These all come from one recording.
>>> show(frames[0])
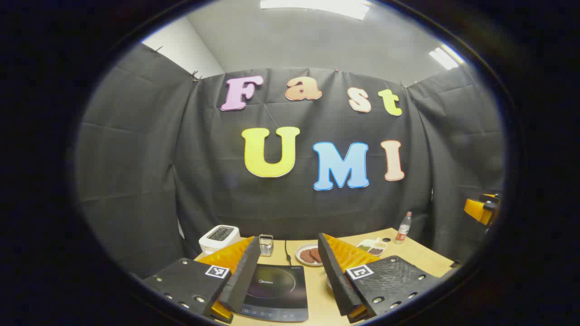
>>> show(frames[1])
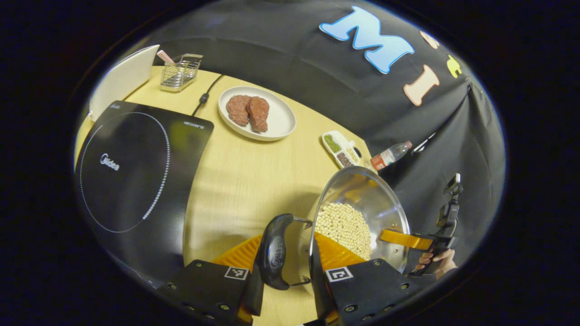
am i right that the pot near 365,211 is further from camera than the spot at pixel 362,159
no
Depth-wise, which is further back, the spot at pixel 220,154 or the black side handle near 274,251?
the spot at pixel 220,154
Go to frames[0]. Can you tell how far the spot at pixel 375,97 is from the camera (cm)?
91.6cm
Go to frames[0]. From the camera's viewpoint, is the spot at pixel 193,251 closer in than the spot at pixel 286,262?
no
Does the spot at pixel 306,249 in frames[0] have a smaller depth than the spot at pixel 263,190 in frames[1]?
no
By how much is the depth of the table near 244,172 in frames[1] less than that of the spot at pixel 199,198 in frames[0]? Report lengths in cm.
57.2cm
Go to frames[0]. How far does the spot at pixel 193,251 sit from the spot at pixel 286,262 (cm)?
85.4cm
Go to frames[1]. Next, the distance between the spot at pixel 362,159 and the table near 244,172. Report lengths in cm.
55.5cm
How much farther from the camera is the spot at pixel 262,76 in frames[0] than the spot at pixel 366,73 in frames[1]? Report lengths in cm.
46.6cm
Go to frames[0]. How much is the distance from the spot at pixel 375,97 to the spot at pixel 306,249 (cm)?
134.8cm
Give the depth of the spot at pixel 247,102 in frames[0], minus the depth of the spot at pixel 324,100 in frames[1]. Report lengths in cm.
30.3cm
